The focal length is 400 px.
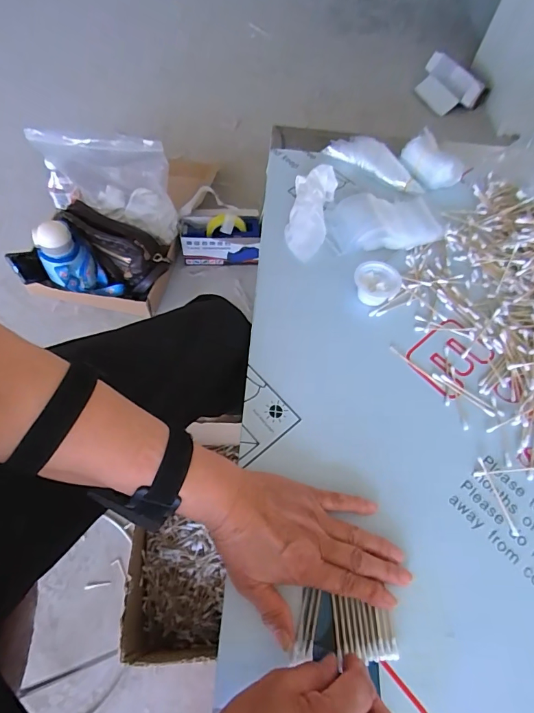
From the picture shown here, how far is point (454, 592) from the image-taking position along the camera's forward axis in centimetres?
34.9

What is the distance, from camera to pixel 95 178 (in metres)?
0.918

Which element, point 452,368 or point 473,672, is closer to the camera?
point 473,672

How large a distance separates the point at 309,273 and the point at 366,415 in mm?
195

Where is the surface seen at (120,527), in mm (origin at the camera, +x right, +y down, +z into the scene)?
(-275, 321, 760)

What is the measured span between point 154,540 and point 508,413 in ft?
1.868

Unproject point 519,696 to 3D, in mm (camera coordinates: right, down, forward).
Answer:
(194, 262, 312)

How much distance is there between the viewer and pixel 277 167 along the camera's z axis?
619 millimetres

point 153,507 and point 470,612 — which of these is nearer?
point 153,507

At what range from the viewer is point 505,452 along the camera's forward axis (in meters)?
0.403

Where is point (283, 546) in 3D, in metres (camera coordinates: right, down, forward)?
(0.013, 0.150, 0.320)

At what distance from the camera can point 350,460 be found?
0.392m

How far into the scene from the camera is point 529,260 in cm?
49.6

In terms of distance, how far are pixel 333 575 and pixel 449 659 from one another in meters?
0.113

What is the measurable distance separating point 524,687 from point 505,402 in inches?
9.56

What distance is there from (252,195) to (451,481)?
3.606 ft

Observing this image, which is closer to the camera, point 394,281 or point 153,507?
point 153,507

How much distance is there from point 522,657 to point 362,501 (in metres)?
0.167

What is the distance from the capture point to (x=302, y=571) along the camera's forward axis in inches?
12.49

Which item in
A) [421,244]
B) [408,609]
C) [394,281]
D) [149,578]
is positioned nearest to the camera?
[408,609]

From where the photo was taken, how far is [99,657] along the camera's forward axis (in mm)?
674

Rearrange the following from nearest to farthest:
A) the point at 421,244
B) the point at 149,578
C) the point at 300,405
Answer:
the point at 300,405 < the point at 421,244 < the point at 149,578

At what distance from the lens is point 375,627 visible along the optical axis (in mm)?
325
